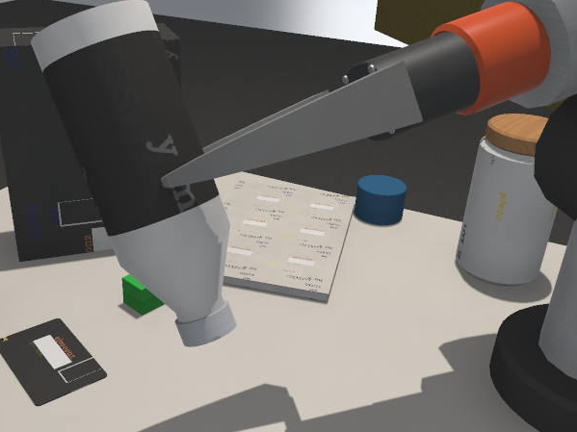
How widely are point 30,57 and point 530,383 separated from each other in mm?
442

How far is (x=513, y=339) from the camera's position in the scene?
48.4 centimetres

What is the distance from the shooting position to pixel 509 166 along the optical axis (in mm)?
560

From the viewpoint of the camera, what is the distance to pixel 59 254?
60.4 centimetres

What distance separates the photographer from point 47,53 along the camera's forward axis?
0.302m

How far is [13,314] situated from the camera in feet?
1.716

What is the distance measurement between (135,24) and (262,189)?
0.443m

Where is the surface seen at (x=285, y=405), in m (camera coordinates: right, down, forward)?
(-0.002, 0.131, 0.455)

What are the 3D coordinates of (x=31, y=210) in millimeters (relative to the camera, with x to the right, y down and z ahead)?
(-229, -5, 574)

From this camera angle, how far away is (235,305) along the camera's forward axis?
556 mm

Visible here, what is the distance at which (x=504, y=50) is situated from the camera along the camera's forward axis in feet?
1.202

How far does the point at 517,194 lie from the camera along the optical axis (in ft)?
1.856

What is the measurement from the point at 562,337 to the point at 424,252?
21.7cm

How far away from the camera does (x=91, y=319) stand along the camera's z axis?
52.4 centimetres

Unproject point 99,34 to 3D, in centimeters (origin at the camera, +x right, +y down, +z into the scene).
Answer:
(-8.6, -8.3, 29.6)
